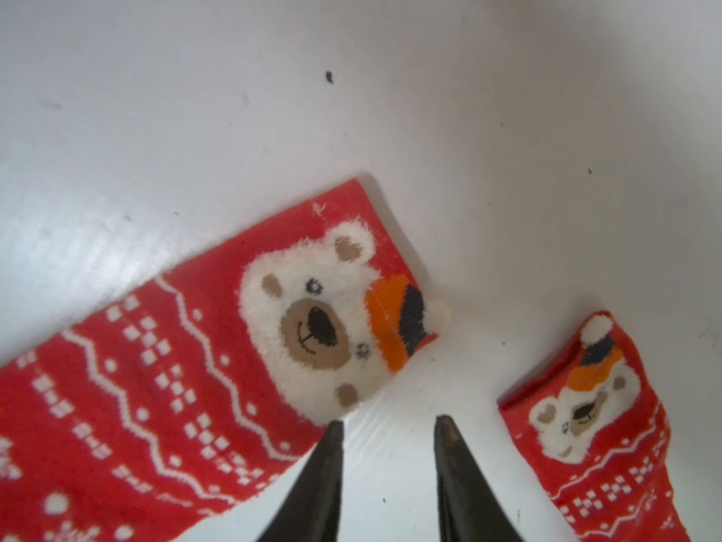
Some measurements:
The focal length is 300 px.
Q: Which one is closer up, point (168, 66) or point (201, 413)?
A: point (168, 66)
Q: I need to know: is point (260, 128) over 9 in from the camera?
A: nope
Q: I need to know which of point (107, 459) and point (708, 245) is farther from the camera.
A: point (708, 245)
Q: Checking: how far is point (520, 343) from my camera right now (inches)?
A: about 5.8 in
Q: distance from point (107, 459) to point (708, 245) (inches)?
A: about 11.8 in
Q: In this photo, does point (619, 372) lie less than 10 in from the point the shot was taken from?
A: yep
